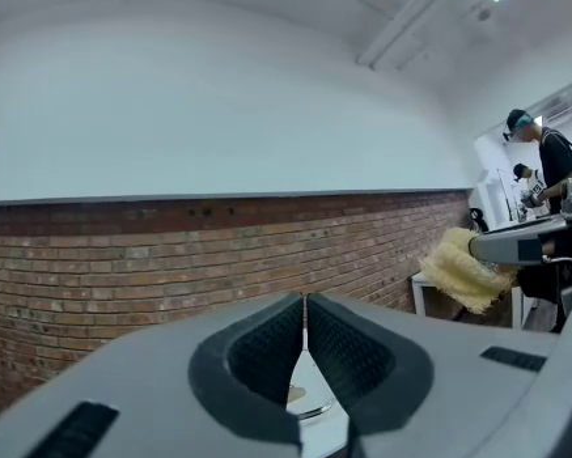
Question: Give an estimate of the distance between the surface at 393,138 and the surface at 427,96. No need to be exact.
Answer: distance from the surface at 393,138 to the surface at 427,96 is roughly 1.6 m

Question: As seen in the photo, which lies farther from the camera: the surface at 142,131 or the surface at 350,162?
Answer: Of the surface at 142,131 and the surface at 350,162, the one farther from the camera is the surface at 350,162.

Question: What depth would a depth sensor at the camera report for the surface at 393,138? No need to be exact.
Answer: The surface at 393,138 has a depth from the camera of 1.4 m.

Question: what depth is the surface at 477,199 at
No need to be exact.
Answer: Measured from the camera, the surface at 477,199 is 2.1 m away.

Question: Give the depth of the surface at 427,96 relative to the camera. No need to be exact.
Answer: The surface at 427,96 appears at a camera distance of 2.0 m.

